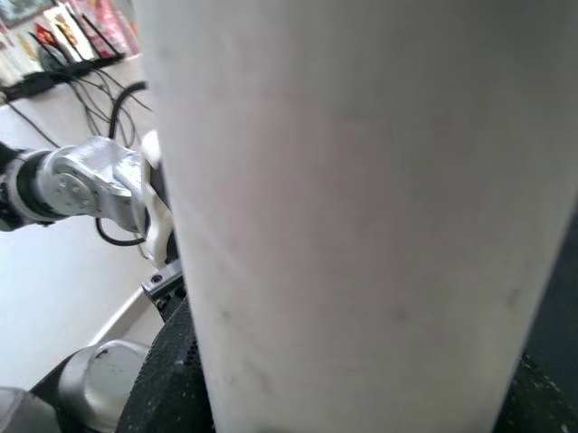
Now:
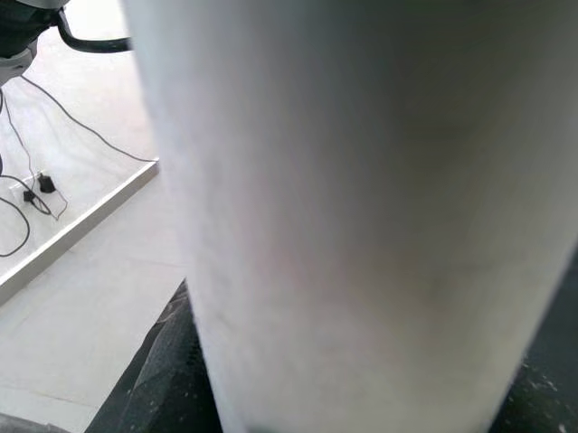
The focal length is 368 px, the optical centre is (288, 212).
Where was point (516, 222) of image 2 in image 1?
out of view
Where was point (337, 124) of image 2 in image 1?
out of view
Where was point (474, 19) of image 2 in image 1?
out of view
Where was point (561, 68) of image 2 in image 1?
out of view
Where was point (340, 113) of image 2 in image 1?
out of view
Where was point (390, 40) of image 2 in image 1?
out of view
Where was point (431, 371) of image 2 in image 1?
out of view
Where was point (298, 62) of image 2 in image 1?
out of view
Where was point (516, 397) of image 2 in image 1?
on the gripper
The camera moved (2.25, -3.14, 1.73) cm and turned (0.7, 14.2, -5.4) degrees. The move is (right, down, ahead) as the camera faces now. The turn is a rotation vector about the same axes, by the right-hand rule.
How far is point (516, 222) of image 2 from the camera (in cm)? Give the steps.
Match in image 1: out of view, so can't triangulate
Depth by eye ≈ 4.8 cm
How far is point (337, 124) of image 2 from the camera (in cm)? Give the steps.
Match in image 1: out of view, so can't triangulate
Depth by eye ≈ 4.3 cm
